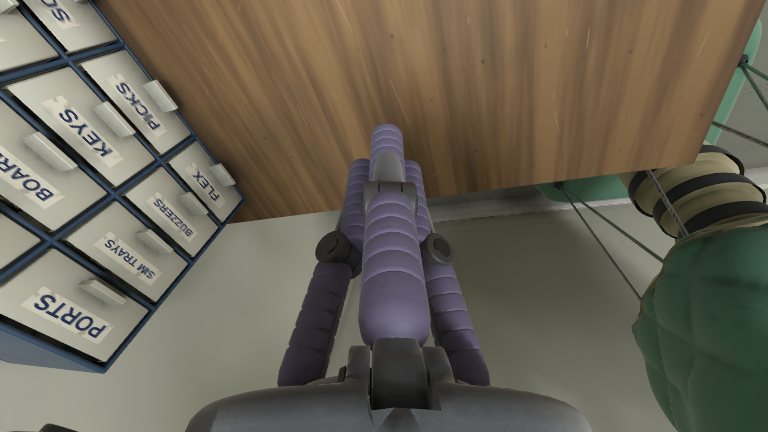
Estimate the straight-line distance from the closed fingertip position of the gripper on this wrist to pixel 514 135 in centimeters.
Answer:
20.4

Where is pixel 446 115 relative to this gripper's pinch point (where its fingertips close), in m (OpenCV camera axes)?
(0.060, -0.078, 0.146)

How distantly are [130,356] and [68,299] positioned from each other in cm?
28.0

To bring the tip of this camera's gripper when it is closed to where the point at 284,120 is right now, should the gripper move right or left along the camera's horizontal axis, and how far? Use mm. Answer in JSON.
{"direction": "left", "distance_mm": 109}

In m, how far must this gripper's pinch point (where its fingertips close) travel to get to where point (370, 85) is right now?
0.174

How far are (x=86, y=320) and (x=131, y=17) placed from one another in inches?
10.67

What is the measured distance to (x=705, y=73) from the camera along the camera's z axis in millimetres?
220

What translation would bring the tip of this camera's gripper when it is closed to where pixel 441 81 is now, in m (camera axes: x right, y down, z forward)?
(0.051, -0.102, 0.126)

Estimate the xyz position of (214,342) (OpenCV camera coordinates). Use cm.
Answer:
(-32.9, 24.6, 55.4)

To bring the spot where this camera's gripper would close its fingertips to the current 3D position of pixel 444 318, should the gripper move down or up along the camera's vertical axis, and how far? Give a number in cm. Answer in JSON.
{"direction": "down", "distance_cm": 5.3}

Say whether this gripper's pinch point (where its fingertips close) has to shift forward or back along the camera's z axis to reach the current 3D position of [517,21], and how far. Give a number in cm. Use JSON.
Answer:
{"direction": "forward", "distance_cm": 8.8}

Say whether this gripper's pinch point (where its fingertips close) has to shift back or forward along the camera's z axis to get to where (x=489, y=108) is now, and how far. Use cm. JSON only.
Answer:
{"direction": "forward", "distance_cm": 13.5}

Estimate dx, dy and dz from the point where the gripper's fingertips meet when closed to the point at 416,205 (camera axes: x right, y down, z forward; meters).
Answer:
(0.009, 0.016, -0.047)

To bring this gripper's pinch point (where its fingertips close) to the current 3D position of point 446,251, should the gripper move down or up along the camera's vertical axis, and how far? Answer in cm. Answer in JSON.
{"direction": "down", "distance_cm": 3.2}

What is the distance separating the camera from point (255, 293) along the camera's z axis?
0.663 m

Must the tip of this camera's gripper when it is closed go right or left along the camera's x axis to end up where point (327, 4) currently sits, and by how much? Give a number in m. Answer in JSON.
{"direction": "left", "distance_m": 0.047}

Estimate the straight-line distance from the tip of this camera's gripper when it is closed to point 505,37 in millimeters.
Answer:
183

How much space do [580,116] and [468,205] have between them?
1.024 m

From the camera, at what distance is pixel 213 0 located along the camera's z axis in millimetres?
244

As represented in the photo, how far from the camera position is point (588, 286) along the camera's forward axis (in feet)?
2.817
